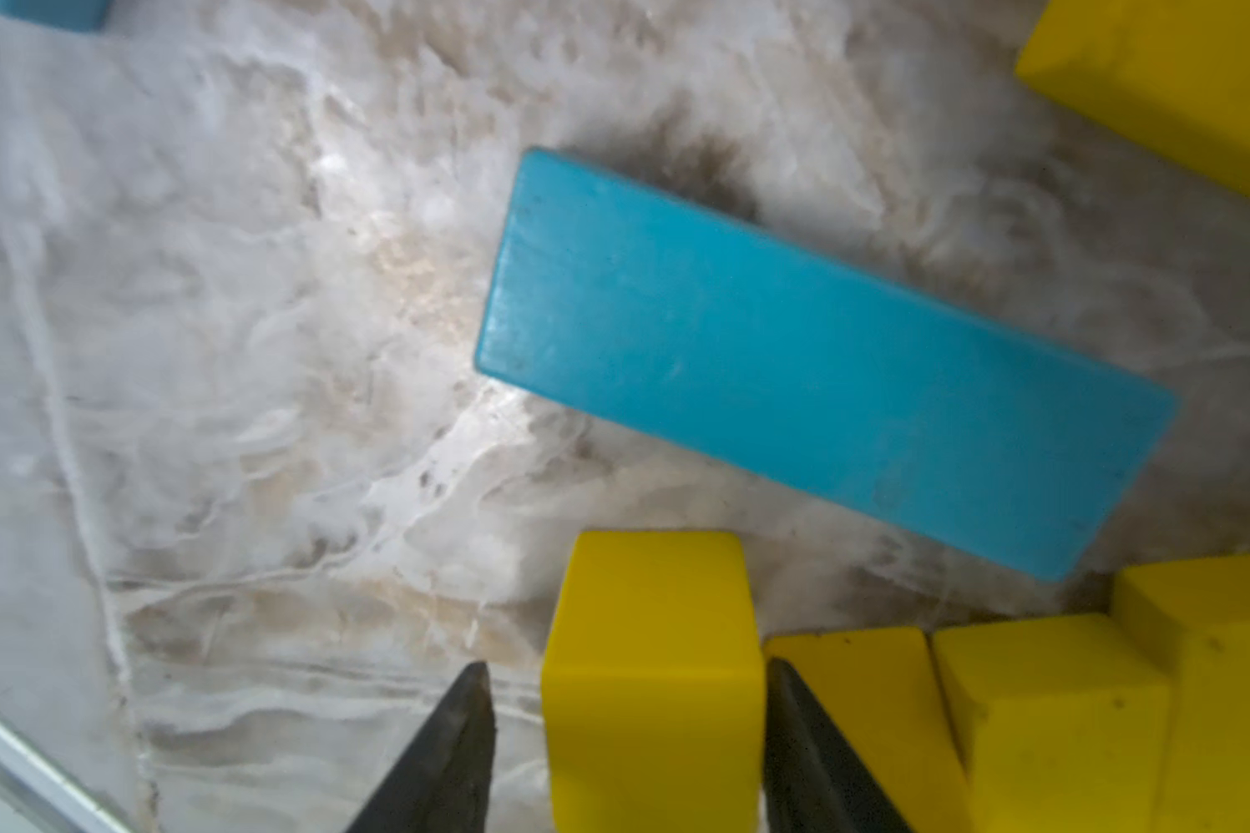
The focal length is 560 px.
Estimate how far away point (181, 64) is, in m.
0.082
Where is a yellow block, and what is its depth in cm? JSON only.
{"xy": [654, 697], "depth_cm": 7.5}
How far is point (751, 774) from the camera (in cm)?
7.7
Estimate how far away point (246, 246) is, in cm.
9.0
